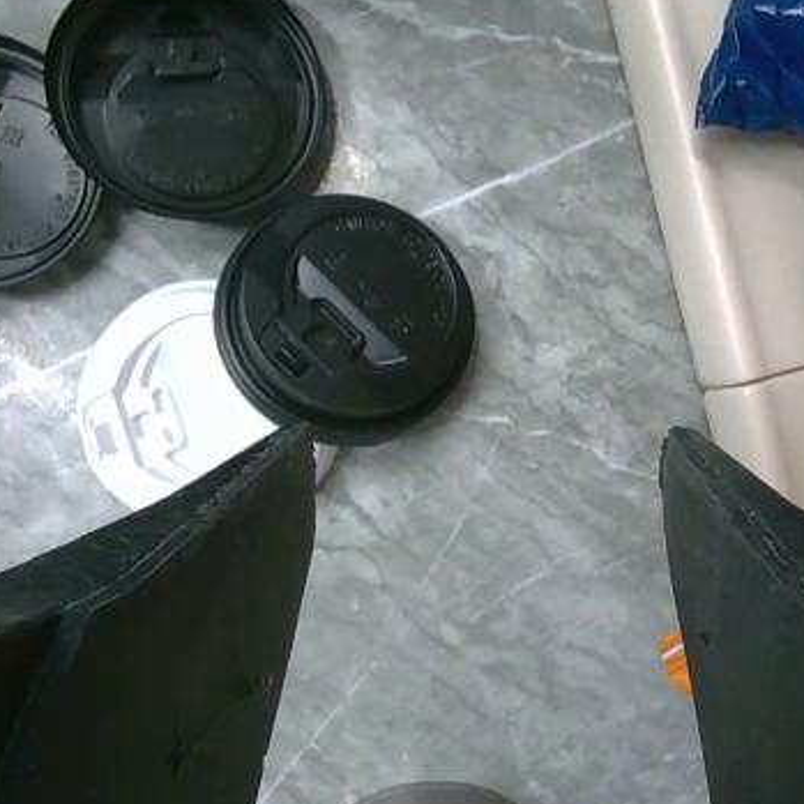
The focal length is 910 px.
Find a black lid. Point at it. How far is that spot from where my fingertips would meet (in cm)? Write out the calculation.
Where the fingertips would meet: pixel (486, 449), depth ~ 14.9 cm
Black lid: pixel (346, 319), depth ~ 30.4 cm
Ahead = object depth - fingertip depth = 30.4 - 14.9 = 15.5 cm
Right of the fingertips ~ -5.3 cm
Down from the fingertips ~ -2.4 cm
Straight-line distance = sqrt(ahead**2 + right**2 + down**2) = sqrt(15.5**2 + (-5.3)**2 + (-2.4)**2) = 16.6 cm
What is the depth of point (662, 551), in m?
0.343
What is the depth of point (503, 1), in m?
0.348
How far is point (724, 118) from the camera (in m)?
0.294
